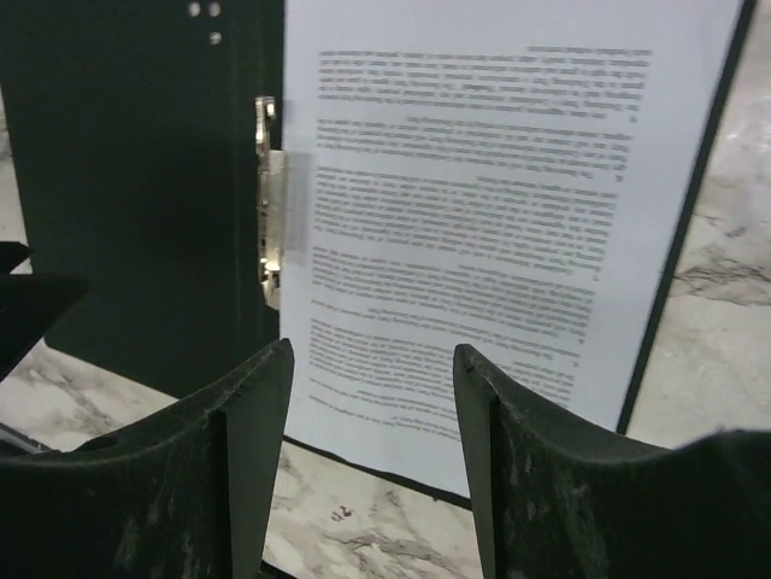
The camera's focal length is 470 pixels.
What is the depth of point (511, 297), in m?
0.25
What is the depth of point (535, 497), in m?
0.07
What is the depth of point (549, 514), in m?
0.06
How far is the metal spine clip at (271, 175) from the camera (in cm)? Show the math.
Real size ≈ 13.1 cm
Edge pixels: (269, 96), (275, 307)
Apparent size = √((275 - 269)² + (307 - 96)²) = 211 px
Depth = focal length · real size / apparent size = 470 · 13.1 / 211 = 29.2 cm
